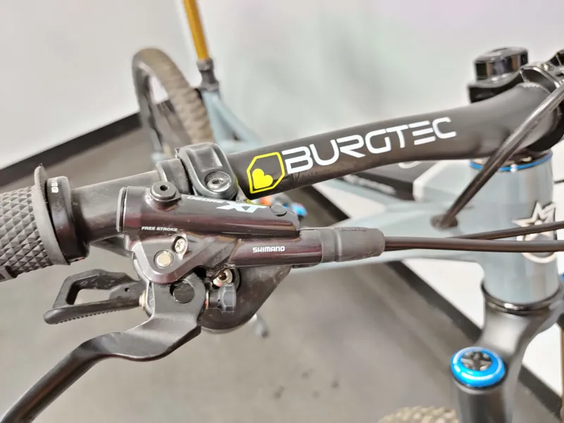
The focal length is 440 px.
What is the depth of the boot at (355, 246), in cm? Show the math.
Edges: (321, 244), (385, 241)
True span ≈ 2.6 cm
Apparent span = √((385 - 321)² + (244 - 241)²) = 64 px
Depth = focal length · true span / apparent span = 440 · 2.6 / 64 = 17.9 cm
